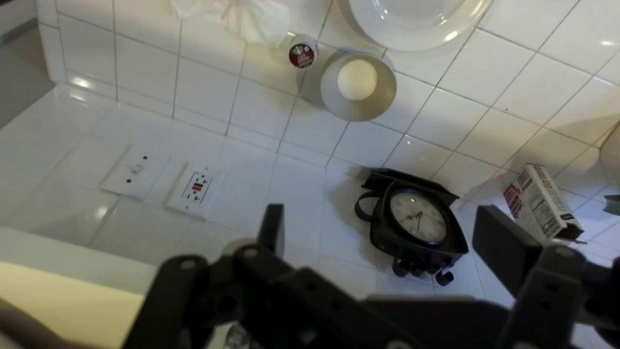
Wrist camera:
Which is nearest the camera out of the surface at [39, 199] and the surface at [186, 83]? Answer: the surface at [39, 199]
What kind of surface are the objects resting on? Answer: A white tiled countertop
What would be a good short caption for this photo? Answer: Gripper above a white tiled counter
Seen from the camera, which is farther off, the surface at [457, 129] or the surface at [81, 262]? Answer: the surface at [457, 129]
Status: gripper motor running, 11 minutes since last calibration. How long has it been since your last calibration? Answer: 11 minutes
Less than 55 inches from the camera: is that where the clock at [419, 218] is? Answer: yes
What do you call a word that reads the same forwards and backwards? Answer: A word that reads the same in both directions is called a palindrome.
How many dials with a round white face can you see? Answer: There is one dial with a round white face.
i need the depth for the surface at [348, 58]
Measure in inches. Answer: 22.9 inches
